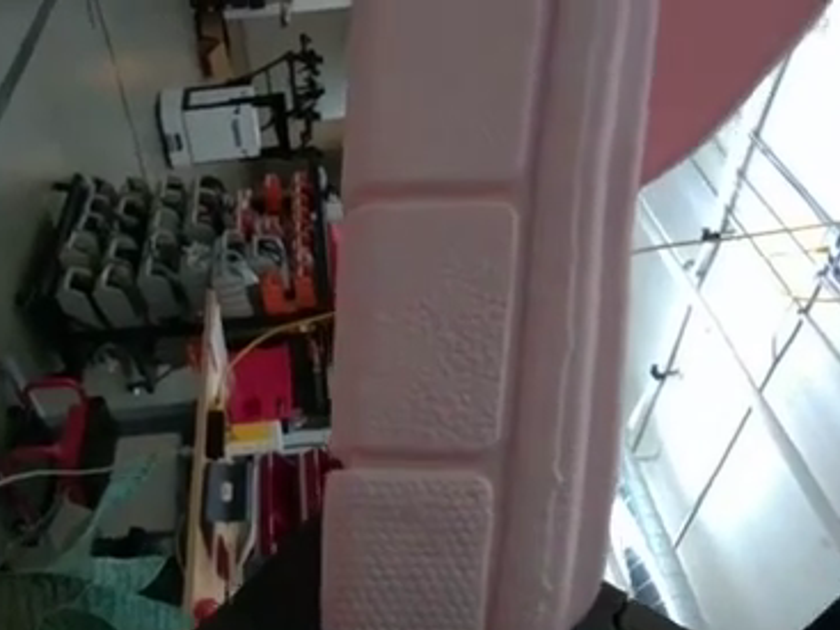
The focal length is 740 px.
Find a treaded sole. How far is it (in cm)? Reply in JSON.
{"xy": [406, 599], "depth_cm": 7.2}
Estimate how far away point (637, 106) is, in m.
0.07
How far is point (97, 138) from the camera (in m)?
4.17
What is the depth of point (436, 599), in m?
0.07
